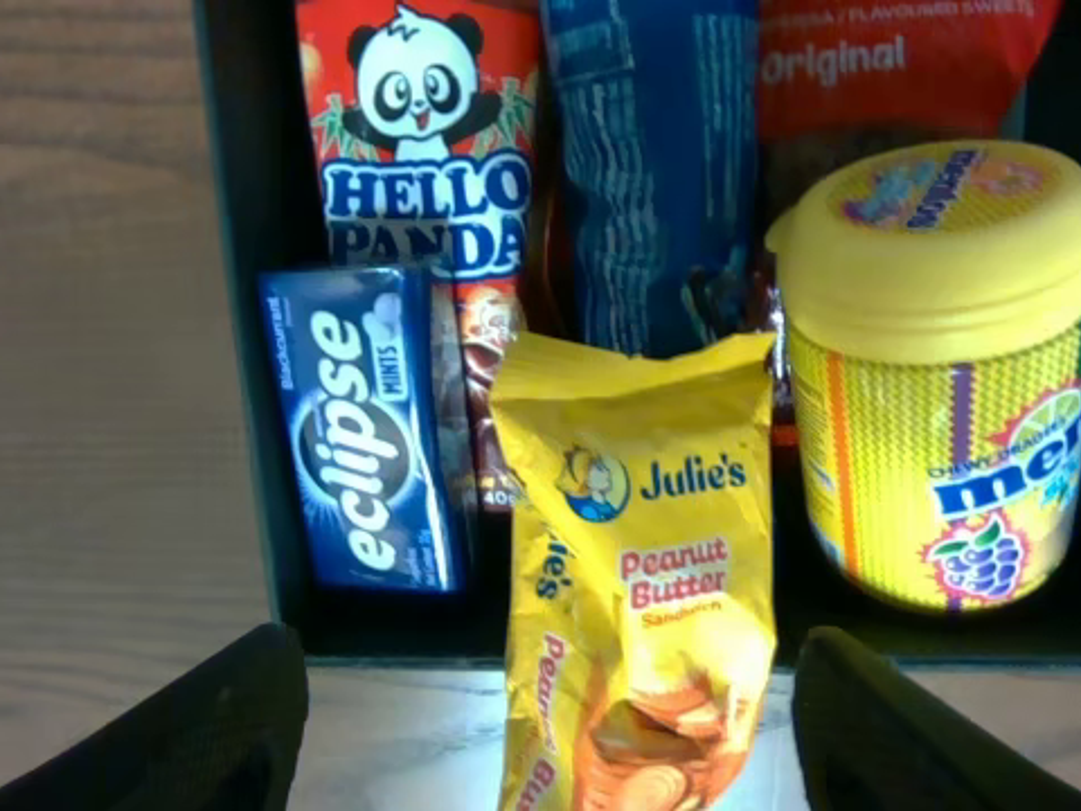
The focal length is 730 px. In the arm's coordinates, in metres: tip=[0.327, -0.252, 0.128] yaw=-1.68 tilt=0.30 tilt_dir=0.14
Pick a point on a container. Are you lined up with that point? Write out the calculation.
Container: pixel (940, 248)
Spot straight below the gripper: (558, 543)
Gap right in the image ~ 0.063 m
Gap up in the image ~ 0.056 m
Image right, in the arm's axes = (cos(yaw), sin(yaw)) = (cos(-1.68), sin(-1.68)) = (-0.109, -0.994)
Image up, in the arm's axes = (-sin(yaw), cos(yaw)) = (0.994, -0.109)
Move = gap right * image right + gap up * image up = 0.063 * (-0.109, -0.994) + 0.056 * (0.994, -0.109) = (0.049, -0.069) m
New position = tip + move = (0.327, -0.252) + (0.049, -0.069) = (0.376, -0.321) m
Distance to move = sqrt(0.049**2 + (-0.069)**2) = 0.085 m
Lined up (within 0.02 m)? 0.085 >= 0.02, so no
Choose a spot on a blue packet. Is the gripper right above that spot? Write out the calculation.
Blue packet: pixel (361, 318)
Spot straight below the gripper: (558, 543)
Gap right in the image ~ -0.042 m
Gap up in the image ~ 0.042 m
Image right, in the arm's axes = (cos(yaw), sin(yaw)) = (cos(-1.68), sin(-1.68)) = (-0.109, -0.994)
Image up, in the arm's axes = (-sin(yaw), cos(yaw)) = (0.994, -0.109)
Move = gap right * image right + gap up * image up = -0.042 * (-0.109, -0.994) + 0.042 * (0.994, -0.109) = (0.046, 0.037) m
New position = tip + move = (0.327, -0.252) + (0.046, 0.037) = (0.373, -0.215) m
Distance to move = sqrt(0.046**2 + 0.037**2) = 0.059 m
Lined up (within 0.02 m)? 0.059 >= 0.02, so no
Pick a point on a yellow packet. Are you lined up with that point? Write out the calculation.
Yellow packet: pixel (631, 435)
Spot straight below the gripper: (558, 543)
Gap right in the image ~ 0.014 m
Gap up in the image ~ 0.023 m
Image right, in the arm's axes = (cos(yaw), sin(yaw)) = (cos(-1.68), sin(-1.68)) = (-0.109, -0.994)
Image up, in the arm's axes = (-sin(yaw), cos(yaw)) = (0.994, -0.109)
Move = gap right * image right + gap up * image up = 0.014 * (-0.109, -0.994) + 0.023 * (0.994, -0.109) = (0.021, -0.016) m
New position = tip + move = (0.327, -0.252) + (0.021, -0.016) = (0.348, -0.268) m
Distance to move = sqrt(0.021**2 + (-0.016)**2) = 0.026 m
Lined up (within 0.02 m)? 0.026 >= 0.02, so no
